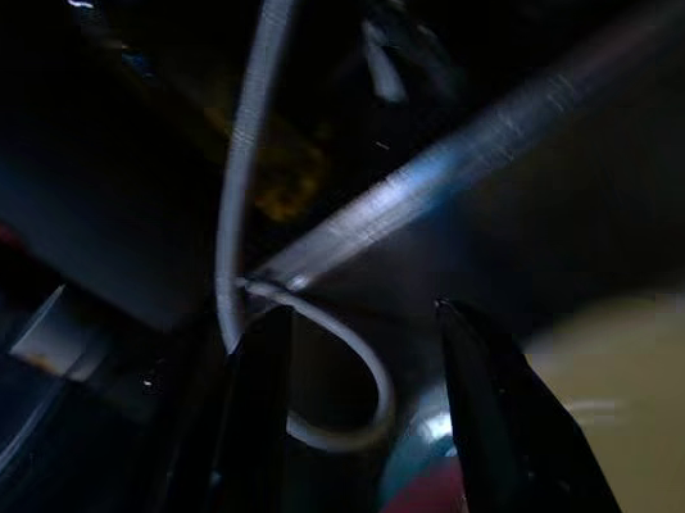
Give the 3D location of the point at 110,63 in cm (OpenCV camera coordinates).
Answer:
(-17.6, -14.7, 38.6)

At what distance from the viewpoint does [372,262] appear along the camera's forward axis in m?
0.41

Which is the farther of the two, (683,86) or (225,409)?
(683,86)

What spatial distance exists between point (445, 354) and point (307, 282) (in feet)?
1.07

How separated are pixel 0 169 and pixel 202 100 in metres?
0.15

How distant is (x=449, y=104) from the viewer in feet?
1.19

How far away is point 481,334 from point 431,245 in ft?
1.02

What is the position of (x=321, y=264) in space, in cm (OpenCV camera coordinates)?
(-1.7, 0.6, 41.5)

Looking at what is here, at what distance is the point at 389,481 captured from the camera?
0.44m

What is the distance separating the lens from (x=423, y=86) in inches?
15.37

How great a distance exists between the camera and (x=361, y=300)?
429 millimetres

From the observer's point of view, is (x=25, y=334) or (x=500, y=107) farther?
(x=25, y=334)

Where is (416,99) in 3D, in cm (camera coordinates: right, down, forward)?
(5.6, -12.0, 39.3)

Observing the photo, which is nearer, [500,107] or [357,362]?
[500,107]

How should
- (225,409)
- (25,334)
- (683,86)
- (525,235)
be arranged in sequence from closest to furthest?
1. (225,409)
2. (683,86)
3. (525,235)
4. (25,334)

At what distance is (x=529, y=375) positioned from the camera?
0.08 m

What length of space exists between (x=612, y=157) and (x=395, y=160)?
0.469 ft

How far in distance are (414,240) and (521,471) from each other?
33.4 cm

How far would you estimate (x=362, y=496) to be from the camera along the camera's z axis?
44.2 cm

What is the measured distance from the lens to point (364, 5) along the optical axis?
0.35 meters

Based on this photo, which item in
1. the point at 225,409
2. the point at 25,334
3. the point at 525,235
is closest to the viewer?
the point at 225,409

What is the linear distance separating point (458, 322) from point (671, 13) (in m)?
0.29

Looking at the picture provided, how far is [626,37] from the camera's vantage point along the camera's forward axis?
0.30 m
